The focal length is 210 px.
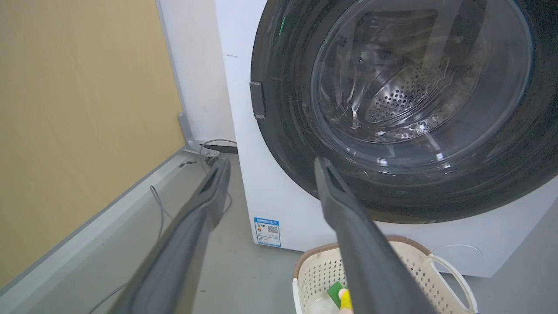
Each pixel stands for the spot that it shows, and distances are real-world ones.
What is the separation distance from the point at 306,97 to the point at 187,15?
80.6 centimetres

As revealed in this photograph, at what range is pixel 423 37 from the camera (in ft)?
1.041

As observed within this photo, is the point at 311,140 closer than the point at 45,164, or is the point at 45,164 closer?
the point at 311,140

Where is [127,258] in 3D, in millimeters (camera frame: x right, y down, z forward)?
(-468, 337, 655)

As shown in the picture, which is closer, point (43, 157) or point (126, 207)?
point (43, 157)

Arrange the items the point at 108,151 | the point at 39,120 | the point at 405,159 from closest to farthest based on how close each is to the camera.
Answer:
the point at 405,159 → the point at 39,120 → the point at 108,151

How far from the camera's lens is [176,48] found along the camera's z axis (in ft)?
3.125

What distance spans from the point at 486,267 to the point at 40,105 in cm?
120.8

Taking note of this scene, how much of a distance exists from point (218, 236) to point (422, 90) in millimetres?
678

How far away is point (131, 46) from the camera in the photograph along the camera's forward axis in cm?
78.2

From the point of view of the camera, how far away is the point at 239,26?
339 millimetres

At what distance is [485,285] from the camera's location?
0.493m

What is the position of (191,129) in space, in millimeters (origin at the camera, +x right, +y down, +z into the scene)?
(-448, -114, 1115)

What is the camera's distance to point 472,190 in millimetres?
341

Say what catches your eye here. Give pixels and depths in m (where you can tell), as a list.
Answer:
- yellow panel (78, 109): 0.637 m
- bulging glass window (414, 78)

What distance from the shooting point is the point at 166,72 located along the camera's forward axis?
0.947 metres

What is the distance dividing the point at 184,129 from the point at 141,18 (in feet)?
1.616

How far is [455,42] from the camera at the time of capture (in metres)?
0.307
